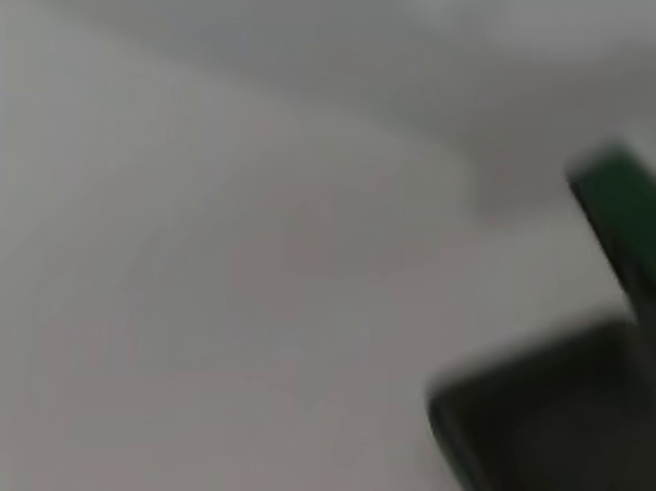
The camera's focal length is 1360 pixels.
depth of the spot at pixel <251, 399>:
33 cm
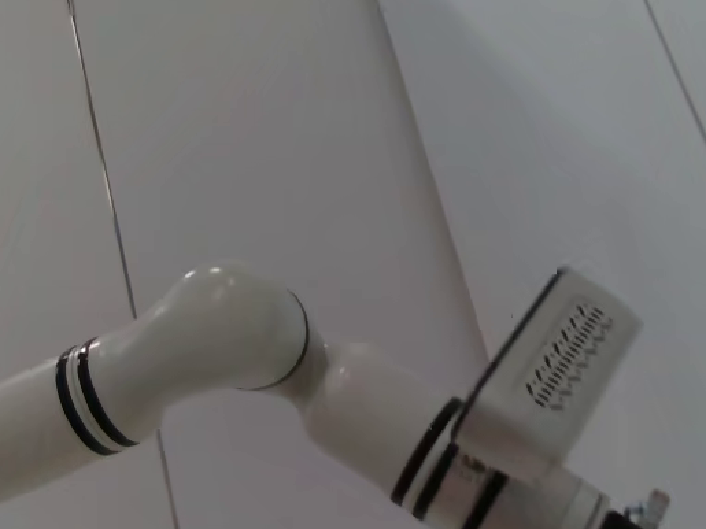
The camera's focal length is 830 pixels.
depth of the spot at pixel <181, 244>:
93 cm
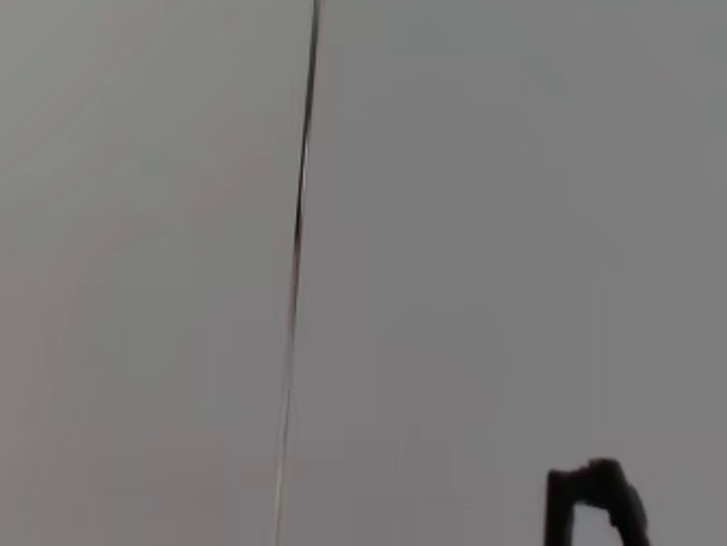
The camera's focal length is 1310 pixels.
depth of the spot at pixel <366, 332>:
76 cm
